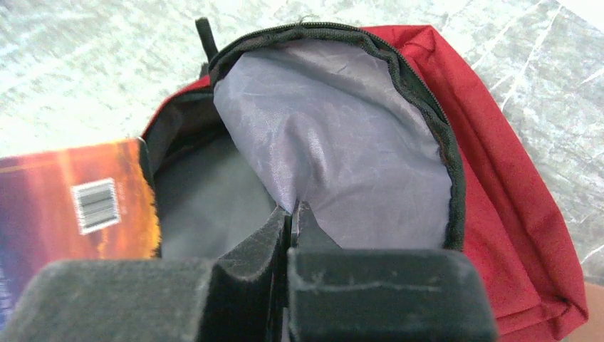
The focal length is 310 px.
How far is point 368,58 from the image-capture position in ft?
0.602

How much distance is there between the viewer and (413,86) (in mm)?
187

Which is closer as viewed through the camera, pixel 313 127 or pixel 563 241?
pixel 313 127

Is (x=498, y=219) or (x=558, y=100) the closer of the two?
(x=498, y=219)

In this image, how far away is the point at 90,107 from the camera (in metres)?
0.365

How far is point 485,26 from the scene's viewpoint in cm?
35.4

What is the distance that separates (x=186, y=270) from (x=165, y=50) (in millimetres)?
400

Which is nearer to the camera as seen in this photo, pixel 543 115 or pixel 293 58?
pixel 293 58

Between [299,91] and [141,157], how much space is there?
4.73 inches

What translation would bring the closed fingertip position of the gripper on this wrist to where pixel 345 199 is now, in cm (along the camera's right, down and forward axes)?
(2.5, -0.4, 0.9)

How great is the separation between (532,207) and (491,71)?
169 millimetres

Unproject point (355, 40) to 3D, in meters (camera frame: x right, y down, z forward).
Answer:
(0.028, -0.075, 0.180)

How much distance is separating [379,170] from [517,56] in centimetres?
29.8

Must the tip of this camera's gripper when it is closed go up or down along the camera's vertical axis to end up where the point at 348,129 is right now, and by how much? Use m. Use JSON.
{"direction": "up", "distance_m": 0.040}

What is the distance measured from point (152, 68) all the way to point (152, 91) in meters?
0.028

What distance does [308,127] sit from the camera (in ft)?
0.505

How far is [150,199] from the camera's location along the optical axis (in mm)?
216

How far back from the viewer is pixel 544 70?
0.345 meters

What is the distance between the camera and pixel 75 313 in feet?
0.101

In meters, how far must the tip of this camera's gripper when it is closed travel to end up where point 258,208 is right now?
0.193

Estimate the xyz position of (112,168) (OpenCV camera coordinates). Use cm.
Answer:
(-12.1, -0.1, 18.9)

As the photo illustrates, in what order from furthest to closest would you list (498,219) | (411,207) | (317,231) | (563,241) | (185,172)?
(185,172) → (498,219) → (563,241) → (411,207) → (317,231)

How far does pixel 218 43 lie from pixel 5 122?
10.76 inches

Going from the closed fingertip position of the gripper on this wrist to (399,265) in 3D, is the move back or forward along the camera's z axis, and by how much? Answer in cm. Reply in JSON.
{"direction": "back", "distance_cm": 11.5}

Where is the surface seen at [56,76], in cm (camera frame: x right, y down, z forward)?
(-30.5, -11.3, 37.1)

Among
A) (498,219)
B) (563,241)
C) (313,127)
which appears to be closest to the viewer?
(313,127)

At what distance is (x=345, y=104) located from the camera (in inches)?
6.73
